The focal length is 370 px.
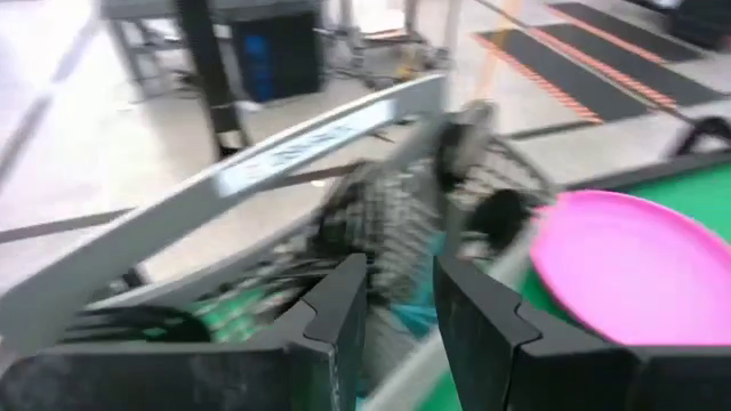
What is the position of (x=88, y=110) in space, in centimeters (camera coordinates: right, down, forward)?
(-165.1, -58.3, 215.8)

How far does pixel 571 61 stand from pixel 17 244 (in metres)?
3.289

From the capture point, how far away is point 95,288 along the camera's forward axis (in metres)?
0.131

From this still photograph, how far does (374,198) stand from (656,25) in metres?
4.101

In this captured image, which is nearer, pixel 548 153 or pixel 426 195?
pixel 426 195

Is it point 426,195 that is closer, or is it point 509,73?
point 426,195

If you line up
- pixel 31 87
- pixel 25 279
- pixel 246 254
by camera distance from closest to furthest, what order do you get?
pixel 25 279
pixel 246 254
pixel 31 87

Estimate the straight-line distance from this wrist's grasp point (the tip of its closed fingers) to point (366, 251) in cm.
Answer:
10.4

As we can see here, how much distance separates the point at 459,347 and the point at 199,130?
2195 millimetres

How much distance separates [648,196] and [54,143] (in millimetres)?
2496

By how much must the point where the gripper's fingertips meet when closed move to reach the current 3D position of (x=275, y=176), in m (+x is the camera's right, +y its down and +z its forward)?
(-0.052, -0.034, 0.057)

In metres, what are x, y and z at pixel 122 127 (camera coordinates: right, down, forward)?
(-1.363, -0.454, 2.033)

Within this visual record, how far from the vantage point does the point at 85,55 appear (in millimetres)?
2702

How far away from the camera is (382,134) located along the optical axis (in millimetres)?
221

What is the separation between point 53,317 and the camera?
4.91 inches

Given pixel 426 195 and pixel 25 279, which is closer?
pixel 25 279

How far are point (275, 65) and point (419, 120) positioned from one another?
2118 mm

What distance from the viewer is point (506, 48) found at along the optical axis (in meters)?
2.776

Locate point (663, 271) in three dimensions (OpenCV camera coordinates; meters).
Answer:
(0.290, 0.061, 0.360)

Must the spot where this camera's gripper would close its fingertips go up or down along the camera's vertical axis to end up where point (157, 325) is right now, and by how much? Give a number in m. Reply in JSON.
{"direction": "down", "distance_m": 0.031}

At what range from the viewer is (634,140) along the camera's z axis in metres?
1.938

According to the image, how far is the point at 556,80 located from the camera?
7.925 ft

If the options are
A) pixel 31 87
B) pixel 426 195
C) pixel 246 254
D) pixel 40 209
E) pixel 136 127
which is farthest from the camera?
pixel 31 87

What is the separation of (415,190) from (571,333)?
0.203 meters

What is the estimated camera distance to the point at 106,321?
13.8 centimetres

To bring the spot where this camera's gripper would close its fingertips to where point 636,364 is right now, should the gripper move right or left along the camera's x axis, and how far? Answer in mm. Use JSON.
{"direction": "right", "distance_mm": 17}

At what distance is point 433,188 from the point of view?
0.257 m
